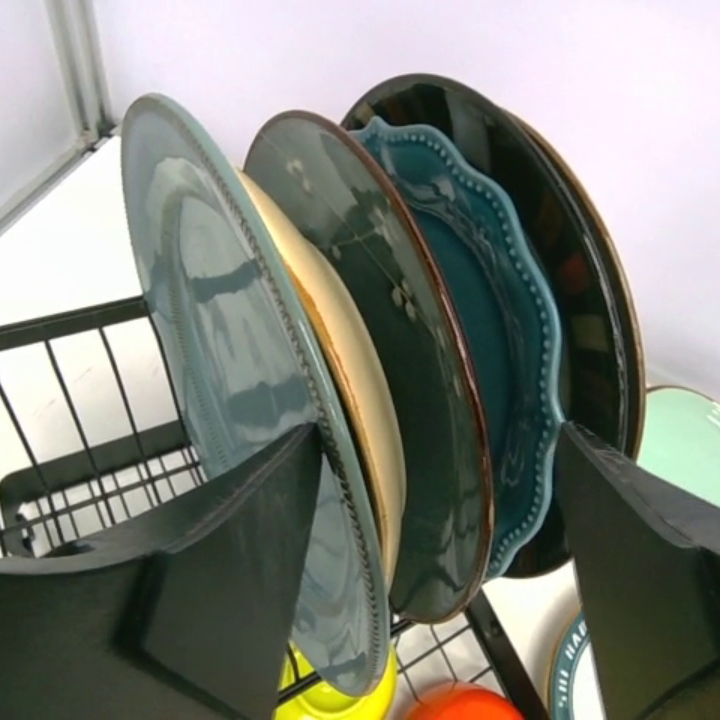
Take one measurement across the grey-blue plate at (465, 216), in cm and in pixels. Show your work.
True size ≈ 14.7 cm
Edge pixels: (427, 127), (544, 515)
Size in the image = √((544 − 427)² + (515 − 127)²) = 405 px
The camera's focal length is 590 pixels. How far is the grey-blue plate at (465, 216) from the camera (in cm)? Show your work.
Depth = focal length × true size / size in the image = 590 × 14.7 / 405 = 21.4 cm
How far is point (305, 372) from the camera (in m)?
0.14
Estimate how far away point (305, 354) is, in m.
0.14
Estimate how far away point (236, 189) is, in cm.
14.0
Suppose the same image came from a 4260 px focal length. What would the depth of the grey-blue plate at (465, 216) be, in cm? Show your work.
Depth = focal length × true size / size in the image = 4260 × 14.7 / 405 = 154.6 cm
